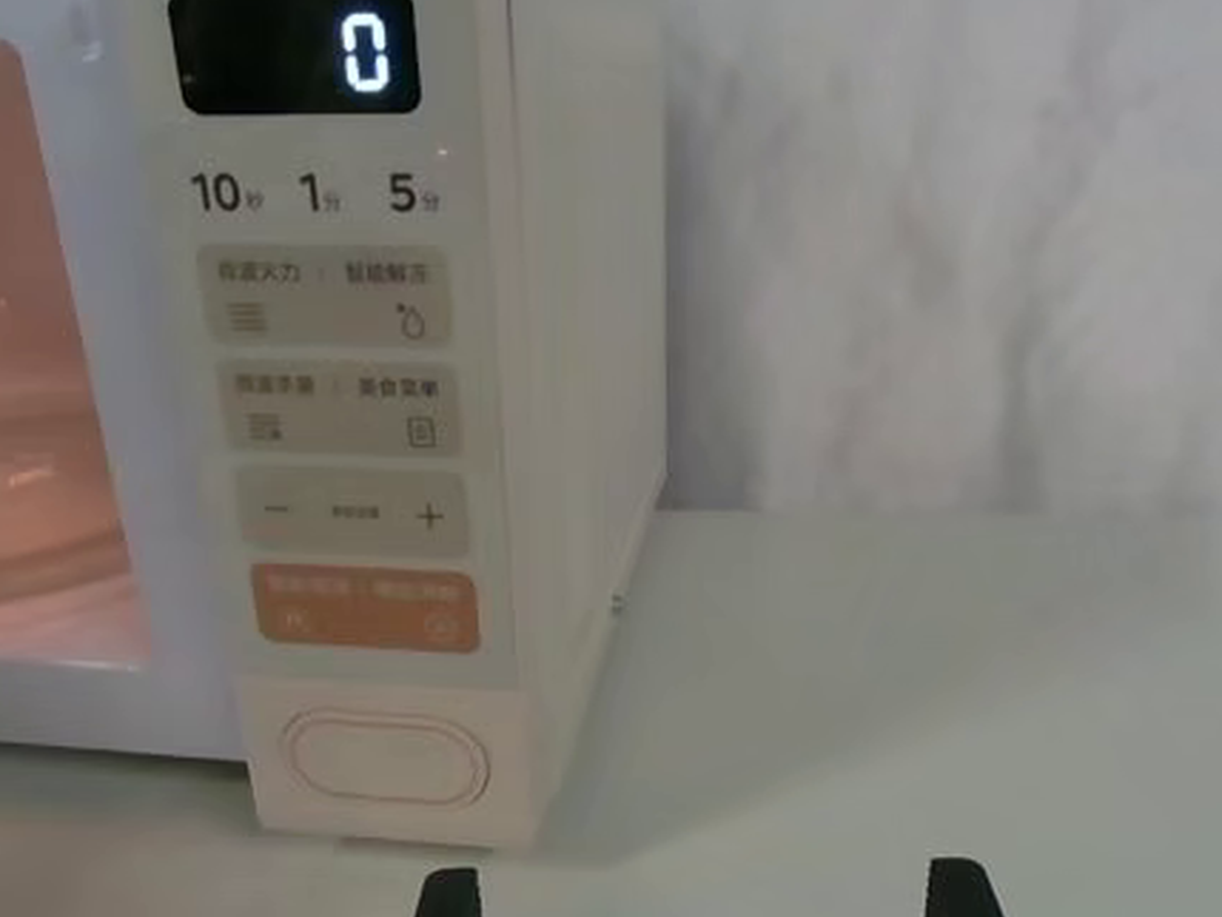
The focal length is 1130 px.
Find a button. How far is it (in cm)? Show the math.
Position in the image: (388, 758)
Endpoints: (289, 752), (488, 768)
Apparent span = √((488 - 289)² + (768 - 752)²) = 200 px
True span ≈ 5.5 cm
Depth = focal length · true span / apparent span = 1130 · 5.5 / 200 = 31.1 cm
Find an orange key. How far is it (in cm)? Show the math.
Position in the image: (366, 608)
Endpoints: (256, 602), (478, 613)
Apparent span = √((478 - 256)² + (613 - 602)²) = 222 px
True span ≈ 5.8 cm
Depth = focal length · true span / apparent span = 1130 · 5.8 / 222 = 29.5 cm
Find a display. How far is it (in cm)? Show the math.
Position in the image: (297, 52)
Endpoints: (175, 54), (414, 50)
Apparent span = √((414 - 175)² + (54 - 50)²) = 239 px
True span ≈ 5.1 cm
Depth = focal length · true span / apparent span = 1130 · 5.1 / 239 = 24.1 cm
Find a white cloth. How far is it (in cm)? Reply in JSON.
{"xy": [1078, 209], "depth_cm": 56.3}
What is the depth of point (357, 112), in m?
0.23
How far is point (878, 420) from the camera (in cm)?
61.4
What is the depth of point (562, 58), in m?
0.28
